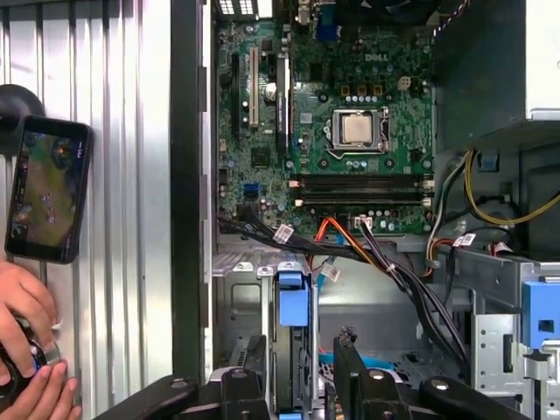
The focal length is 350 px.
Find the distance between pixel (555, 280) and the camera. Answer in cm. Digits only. 24.5
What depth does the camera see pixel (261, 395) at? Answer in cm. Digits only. 9.9
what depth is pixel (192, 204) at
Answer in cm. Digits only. 23.7
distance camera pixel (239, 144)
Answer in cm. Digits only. 39.3
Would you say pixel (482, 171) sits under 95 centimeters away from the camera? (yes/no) Yes
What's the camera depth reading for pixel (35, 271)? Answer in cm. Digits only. 41.3
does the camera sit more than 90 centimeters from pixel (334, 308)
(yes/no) No
